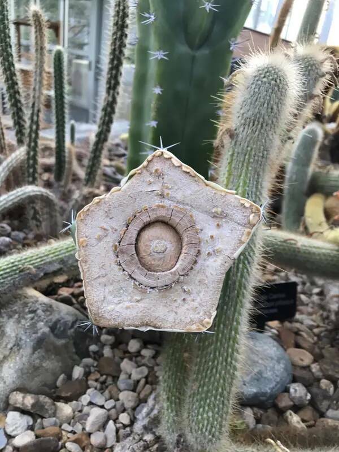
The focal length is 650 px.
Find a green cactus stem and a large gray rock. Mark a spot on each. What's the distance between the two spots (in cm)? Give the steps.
Green cactus stem: at (240, 280), depth ≈ 55.3 cm
Large gray rock: at (264, 371), depth ≈ 62.9 cm
Difference in the image plane ≈ 10.0 cm
Depth difference = 62.9 - 55.3 = 7.6 cm
Straight-line distance = sqrt(difference in the image plane^2 + depth difference^2) = sqrt(10.0^2 + 7.6^2) = 12.6 cm
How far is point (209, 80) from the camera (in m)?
0.643
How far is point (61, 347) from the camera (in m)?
0.627
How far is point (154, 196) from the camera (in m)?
0.509
